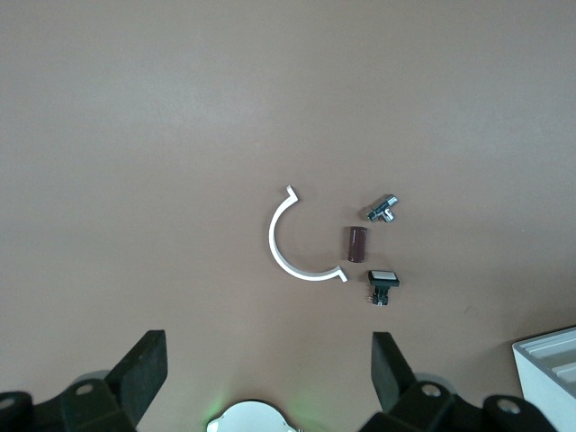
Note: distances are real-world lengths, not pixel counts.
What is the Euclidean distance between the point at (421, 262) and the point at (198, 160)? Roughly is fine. Around 45 centimeters.
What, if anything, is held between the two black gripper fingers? The gripper fingers are not holding anything.
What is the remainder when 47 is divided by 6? Five
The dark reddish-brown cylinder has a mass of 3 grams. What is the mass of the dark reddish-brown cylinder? The dark reddish-brown cylinder has a mass of 3 grams.
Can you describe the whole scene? A few small parts lie close together on a plain tan surface: a white curved piece, a dark reddish-brown cylinder and two small black-and-silver pieces. Black gripper fingers reach in from the bottom corners, with a white rounded object between them. Part of a white container shows at the right edge.
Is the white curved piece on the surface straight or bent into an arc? It is bent into an arc.
